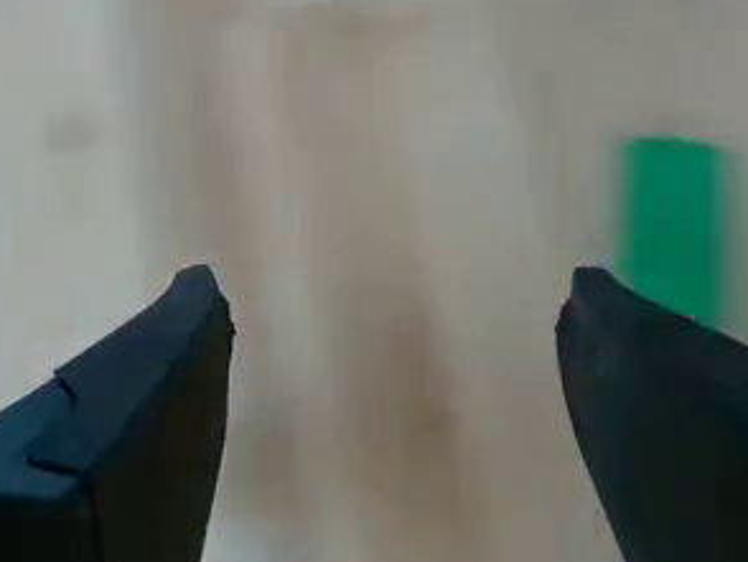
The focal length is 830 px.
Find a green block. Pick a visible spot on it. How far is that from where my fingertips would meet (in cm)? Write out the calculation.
Where the fingertips would meet: pixel (391, 315), depth ≈ 11.0 cm
Green block: pixel (672, 179), depth ≈ 24.8 cm
Forward = object depth − fingertip depth = 24.8 − 11.0 = 13.8 cm
Right of the fingertips ≈ 9.8 cm
Down from the fingertips ≈ -1.6 cm
Distance = √(forward² + right² + down²) = √(13.8² + 9.8² + (-1.6)²) = 17.0 cm
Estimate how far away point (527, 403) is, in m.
0.241
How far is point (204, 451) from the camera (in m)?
0.089
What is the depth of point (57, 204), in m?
0.261
